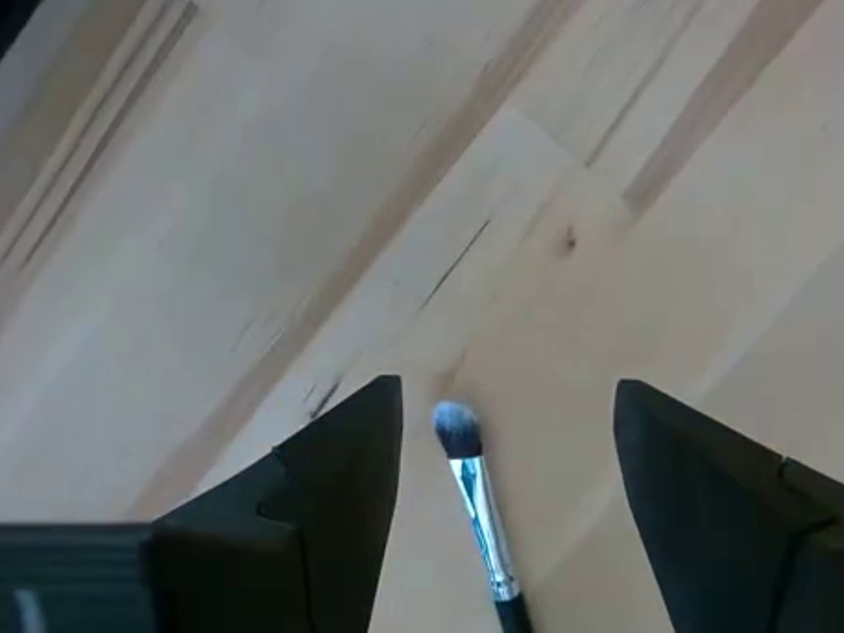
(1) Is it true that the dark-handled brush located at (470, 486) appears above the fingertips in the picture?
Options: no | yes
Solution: no
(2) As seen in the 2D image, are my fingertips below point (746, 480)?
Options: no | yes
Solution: no
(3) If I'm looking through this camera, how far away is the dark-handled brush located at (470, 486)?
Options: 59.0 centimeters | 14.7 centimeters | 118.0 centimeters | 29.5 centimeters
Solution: 14.7 centimeters
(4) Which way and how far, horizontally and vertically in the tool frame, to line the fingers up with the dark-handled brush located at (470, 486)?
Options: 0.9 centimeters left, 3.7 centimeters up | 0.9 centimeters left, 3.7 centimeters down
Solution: 0.9 centimeters left, 3.7 centimeters down
